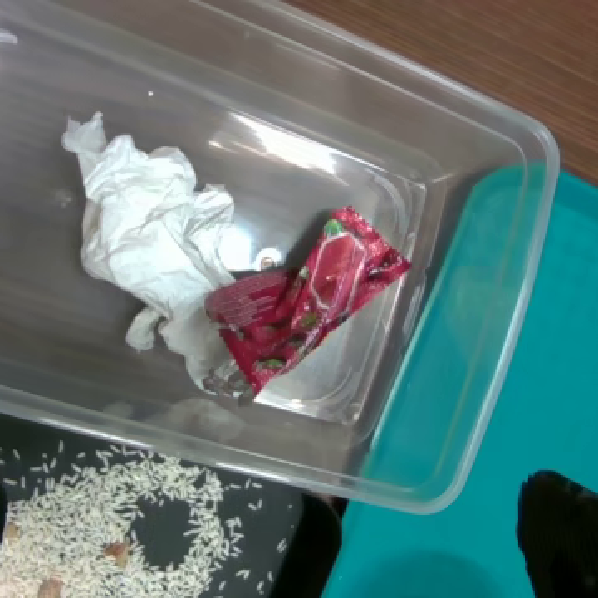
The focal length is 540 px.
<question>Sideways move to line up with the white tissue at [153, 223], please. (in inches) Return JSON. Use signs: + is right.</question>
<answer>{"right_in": -2.1}</answer>
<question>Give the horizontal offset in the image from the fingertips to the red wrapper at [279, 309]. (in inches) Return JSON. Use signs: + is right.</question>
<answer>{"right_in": 0.3}</answer>
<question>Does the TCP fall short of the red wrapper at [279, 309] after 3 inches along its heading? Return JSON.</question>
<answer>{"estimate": true}</answer>
